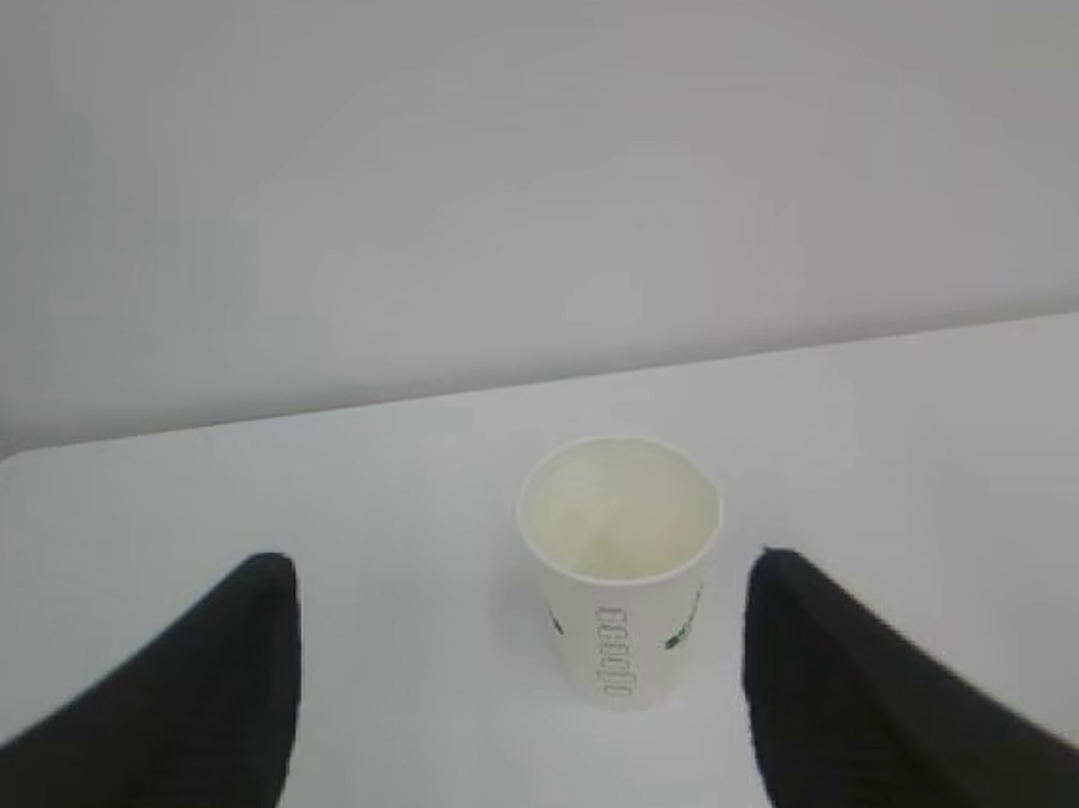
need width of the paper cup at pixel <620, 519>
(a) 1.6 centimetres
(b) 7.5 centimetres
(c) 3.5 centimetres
b
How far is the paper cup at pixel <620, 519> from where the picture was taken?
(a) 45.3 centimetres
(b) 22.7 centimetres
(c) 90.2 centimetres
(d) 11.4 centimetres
a
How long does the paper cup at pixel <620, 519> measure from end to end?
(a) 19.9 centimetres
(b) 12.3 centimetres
b
